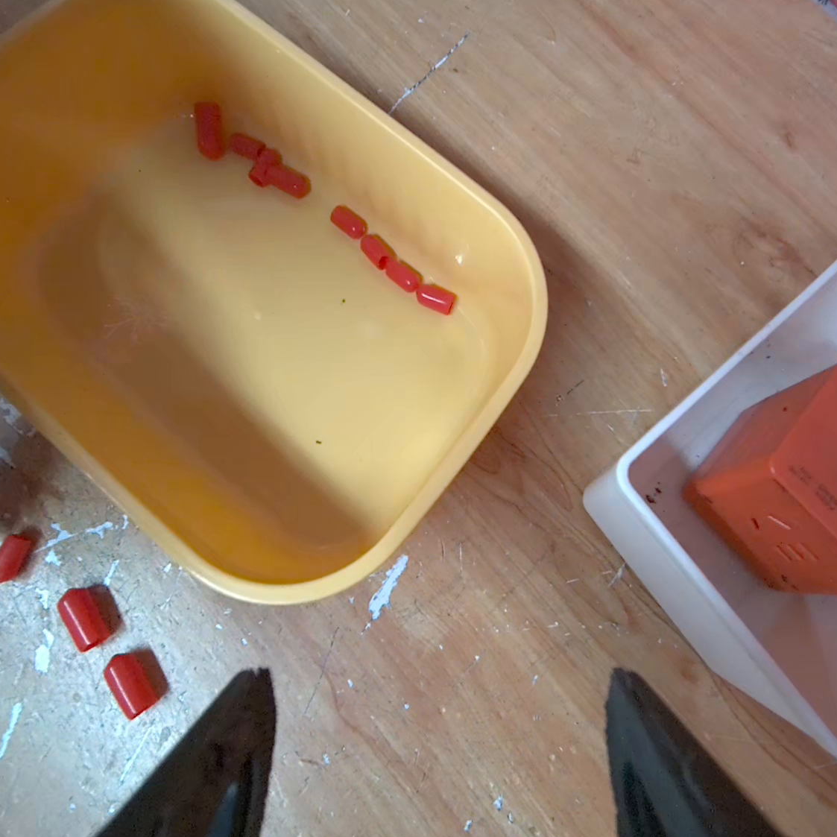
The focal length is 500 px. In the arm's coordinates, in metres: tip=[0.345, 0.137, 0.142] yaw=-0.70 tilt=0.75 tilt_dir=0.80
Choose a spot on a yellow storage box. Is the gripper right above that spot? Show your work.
Yellow storage box: at (523, 323)
Where the gripper would land: (433, 632)
Error right in the image ≈ 0.034 m
Error up in the image ≈ 0.116 m
Image right, in the arm's axes = (cos(yaw), sin(yaw)) = (cos(-0.70), sin(-0.70)) = (0.765, -0.644)
Image up, in the arm's axes = (-sin(yaw), cos(yaw)) = (0.644, 0.765)
Move = error right × image right + error up × image up = 0.034 × (0.765, -0.644) + 0.116 × (0.644, 0.765) = (0.101, 0.067) m
New position = tip + move = (0.345, 0.137) + (0.101, 0.067) = (0.446, 0.204) m
Length of the move = √(0.101² + 0.067²) = 0.121 m
Lined up (within 0.02 m)? 0.121 ≥ 0.02, so no
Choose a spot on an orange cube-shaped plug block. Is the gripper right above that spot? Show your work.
Orange cube-shaped plug block: at (835, 478)
Where the gripper would land: (433, 632)
Error right in the image ≈ 0.139 m
Error up in the image ≈ 0.054 m
Image right, in the arm's axes = (cos(yaw), sin(yaw)) = (cos(-0.70), sin(-0.70)) = (0.765, -0.644)
Image up, in the arm's axes = (-sin(yaw), cos(yaw)) = (0.644, 0.765)
Move = error right × image right + error up × image up = 0.139 × (0.765, -0.644) + 0.054 × (0.644, 0.765) = (0.141, -0.048) m
New position = tip + move = (0.345, 0.137) + (0.141, -0.048) = (0.486, 0.089) m
Length of the move = √(0.141² + (-0.048)²) = 0.149 m
Lined up (within 0.02 m)? 0.149 ≥ 0.02, so no
